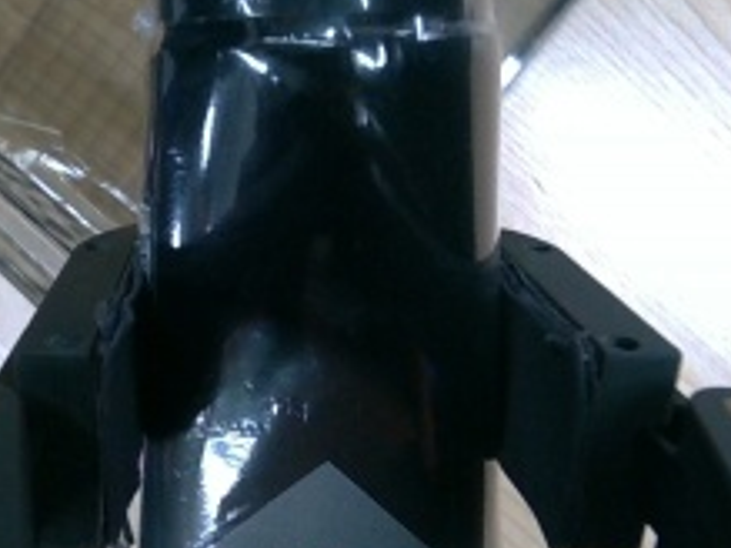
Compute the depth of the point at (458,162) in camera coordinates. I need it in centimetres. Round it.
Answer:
approximately 8 centimetres
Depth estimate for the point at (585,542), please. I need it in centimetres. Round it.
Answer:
approximately 8 centimetres
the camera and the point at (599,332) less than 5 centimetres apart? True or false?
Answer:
false
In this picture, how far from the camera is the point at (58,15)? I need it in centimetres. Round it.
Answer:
approximately 24 centimetres
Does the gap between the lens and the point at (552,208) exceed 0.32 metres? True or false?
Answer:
false
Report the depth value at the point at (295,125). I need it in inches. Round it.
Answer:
approximately 3 inches
